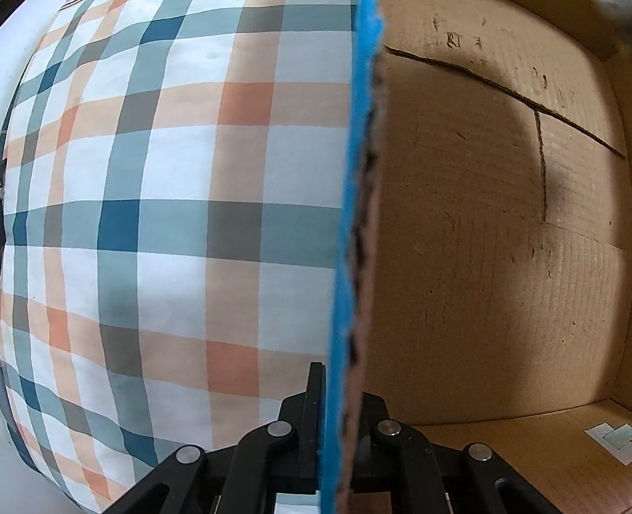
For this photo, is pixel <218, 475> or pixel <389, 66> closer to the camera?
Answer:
Pixel <218, 475>, by the look of it.
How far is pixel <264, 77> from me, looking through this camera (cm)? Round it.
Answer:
About 15 cm from the camera.
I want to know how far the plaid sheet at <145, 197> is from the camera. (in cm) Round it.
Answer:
It's 15 cm away.
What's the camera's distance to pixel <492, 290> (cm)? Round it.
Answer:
Estimated at 14 cm.
